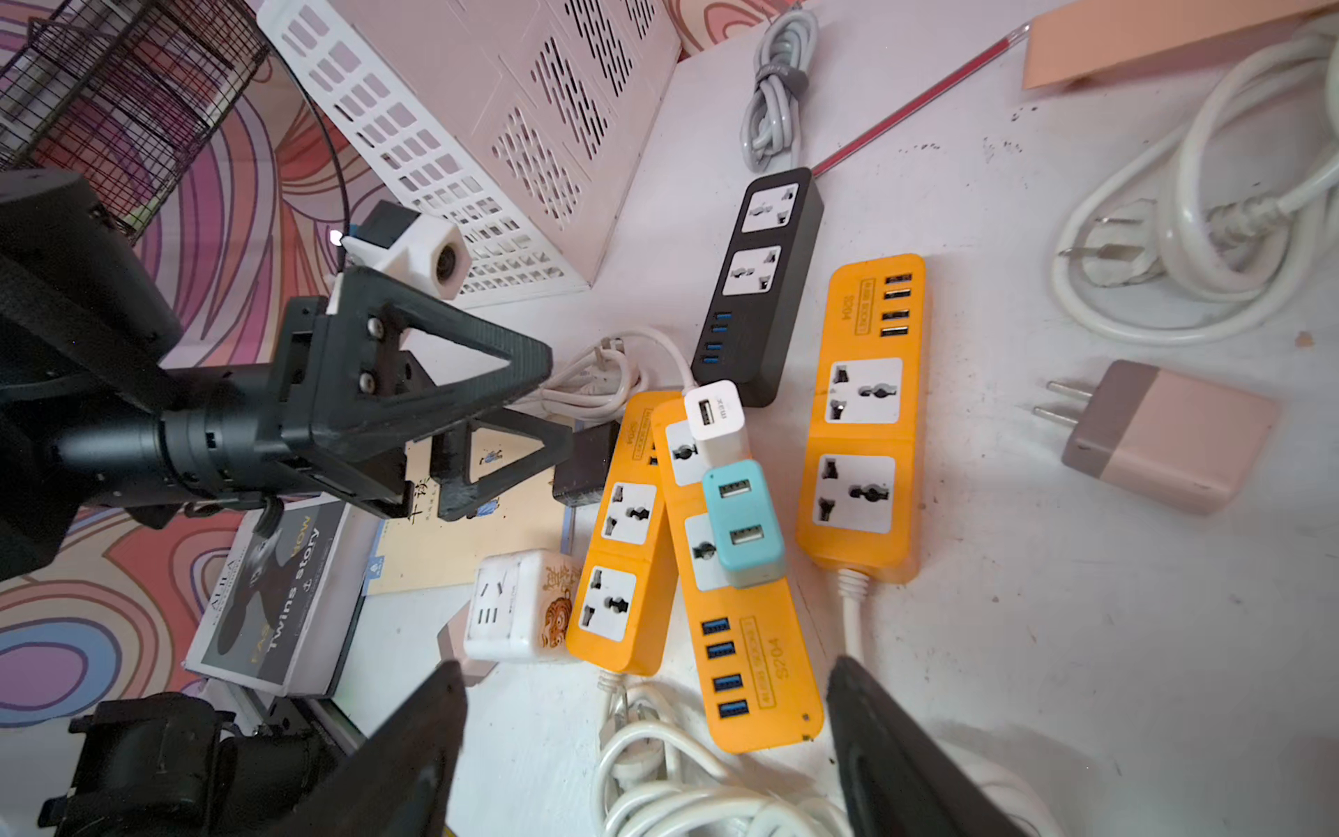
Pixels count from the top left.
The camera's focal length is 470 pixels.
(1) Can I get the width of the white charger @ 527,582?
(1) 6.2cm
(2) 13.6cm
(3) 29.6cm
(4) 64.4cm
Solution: (1) 6.2cm
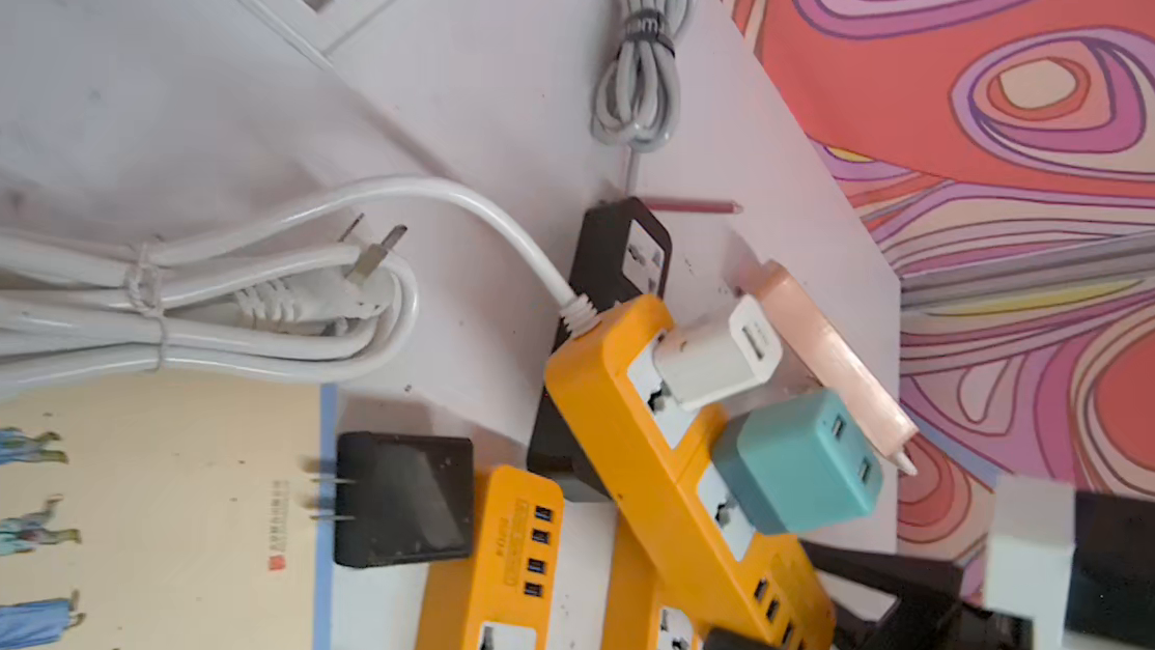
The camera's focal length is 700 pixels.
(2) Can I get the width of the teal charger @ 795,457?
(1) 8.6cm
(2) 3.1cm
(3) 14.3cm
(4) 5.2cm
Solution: (4) 5.2cm
